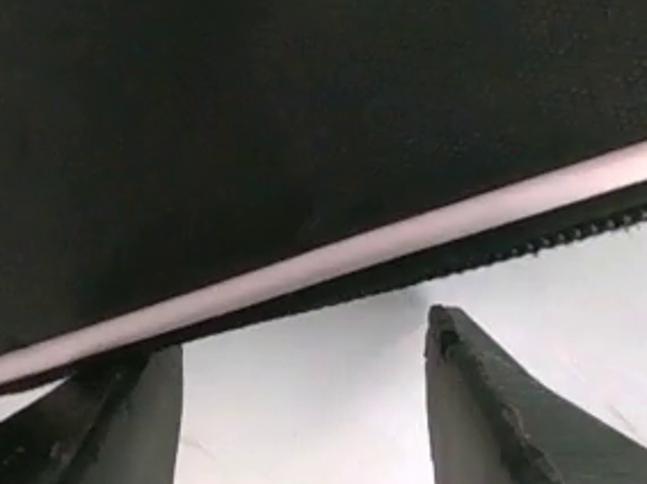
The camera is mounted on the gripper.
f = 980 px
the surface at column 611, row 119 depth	4.5 in
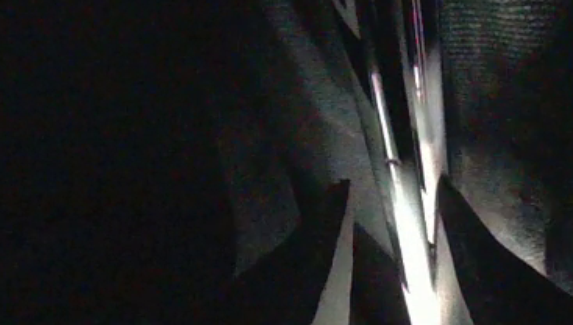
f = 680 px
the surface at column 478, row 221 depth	4.5 in
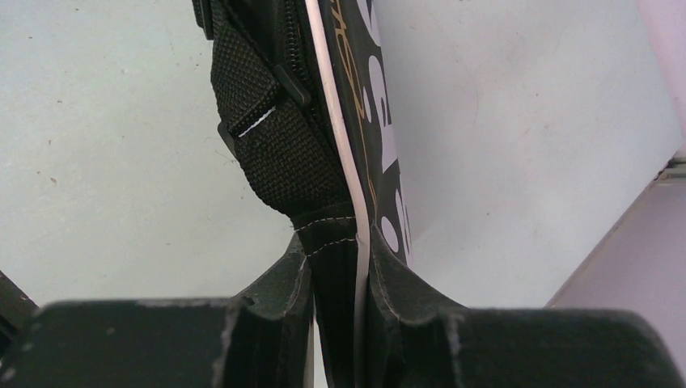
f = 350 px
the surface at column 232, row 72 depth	3.7 in
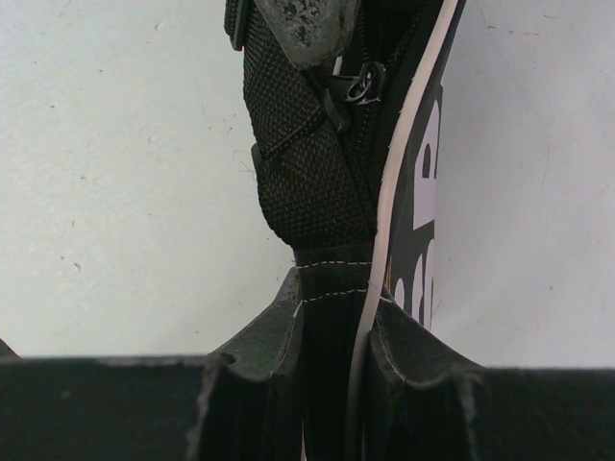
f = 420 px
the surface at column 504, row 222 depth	13.2 in
